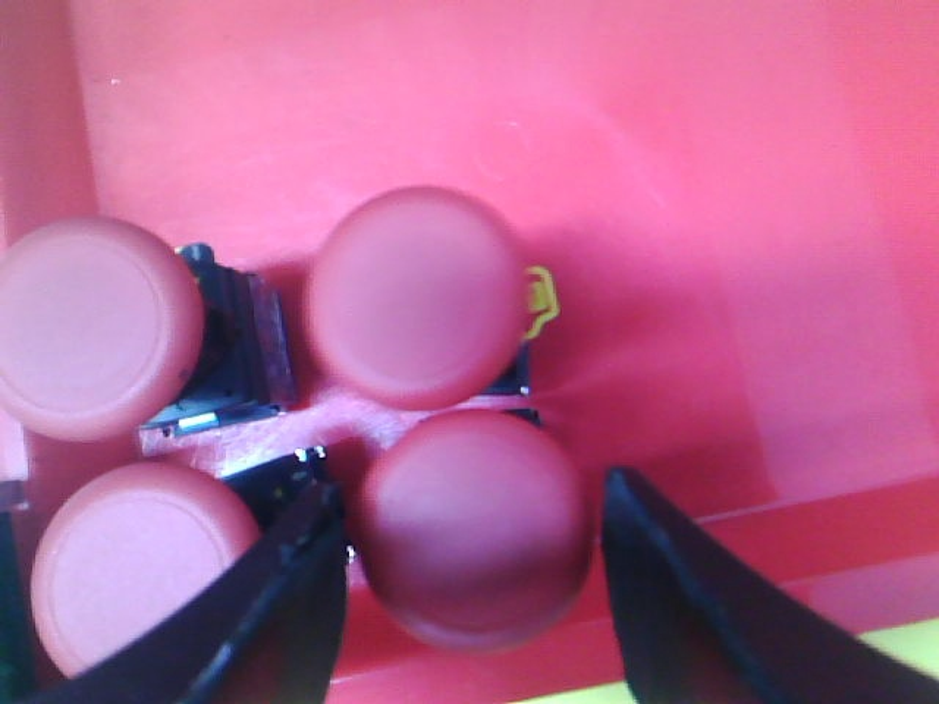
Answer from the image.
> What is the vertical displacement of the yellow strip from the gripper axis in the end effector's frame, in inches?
down by 2.7 inches
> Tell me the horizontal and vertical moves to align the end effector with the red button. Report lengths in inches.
left by 0.0 inches and up by 0.1 inches
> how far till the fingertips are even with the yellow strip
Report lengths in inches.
1.9 inches
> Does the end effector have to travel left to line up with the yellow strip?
nope
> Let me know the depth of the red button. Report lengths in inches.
4.4 inches
